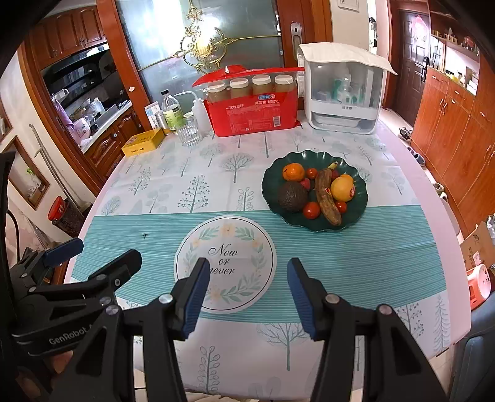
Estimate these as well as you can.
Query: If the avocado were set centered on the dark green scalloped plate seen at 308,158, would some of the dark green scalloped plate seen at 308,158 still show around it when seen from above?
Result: Yes
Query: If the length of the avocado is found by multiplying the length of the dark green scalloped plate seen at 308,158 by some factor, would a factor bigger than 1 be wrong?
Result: Yes
